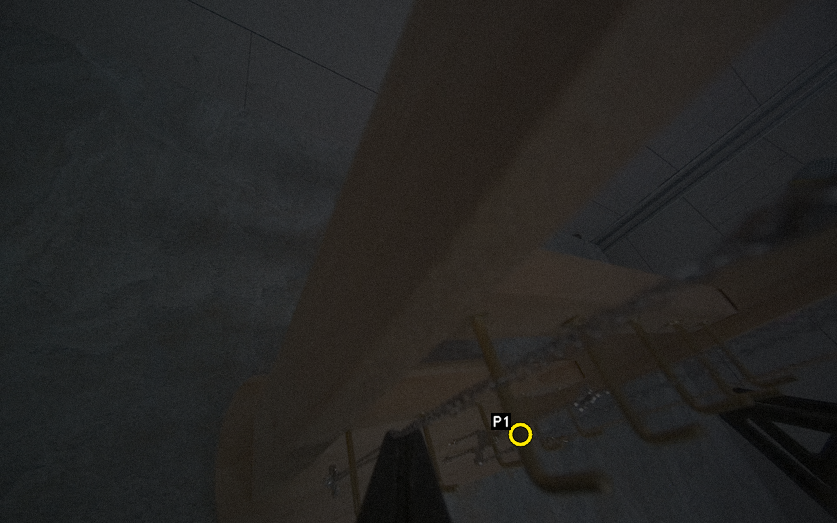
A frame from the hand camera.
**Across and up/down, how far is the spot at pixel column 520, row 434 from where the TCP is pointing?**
Right by 20mm; up by 40mm.

